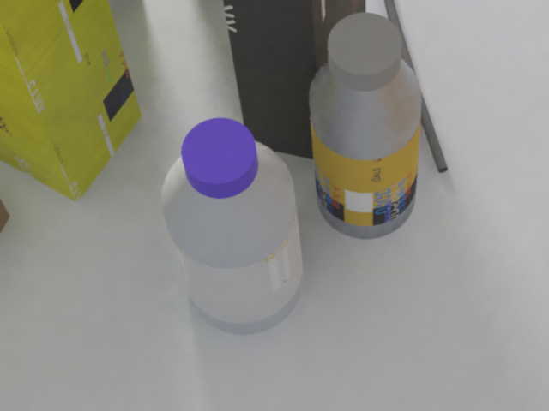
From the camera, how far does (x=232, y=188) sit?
570 mm

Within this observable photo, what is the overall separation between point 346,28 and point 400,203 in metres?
0.116

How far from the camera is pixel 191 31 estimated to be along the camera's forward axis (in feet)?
2.471

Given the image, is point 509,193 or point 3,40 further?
point 509,193

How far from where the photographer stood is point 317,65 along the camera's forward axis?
0.636 metres

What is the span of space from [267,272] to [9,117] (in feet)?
0.469

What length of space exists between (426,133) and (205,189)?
178 millimetres

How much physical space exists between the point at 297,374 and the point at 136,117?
15.9 centimetres

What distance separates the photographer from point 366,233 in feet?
2.258

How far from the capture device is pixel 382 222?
679mm

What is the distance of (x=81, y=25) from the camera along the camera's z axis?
0.627 m

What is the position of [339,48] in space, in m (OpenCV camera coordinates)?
(0.026, -0.064, 0.581)

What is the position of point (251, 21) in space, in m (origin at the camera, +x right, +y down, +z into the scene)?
(-0.010, -0.079, 0.614)

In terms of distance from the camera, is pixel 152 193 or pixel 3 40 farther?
pixel 152 193

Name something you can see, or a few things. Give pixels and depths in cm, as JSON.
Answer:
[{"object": "bottle", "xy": [365, 128], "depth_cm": 60.3}]

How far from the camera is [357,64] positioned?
577mm

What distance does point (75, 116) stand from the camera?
2.179 feet

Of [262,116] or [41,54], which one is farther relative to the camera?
[262,116]
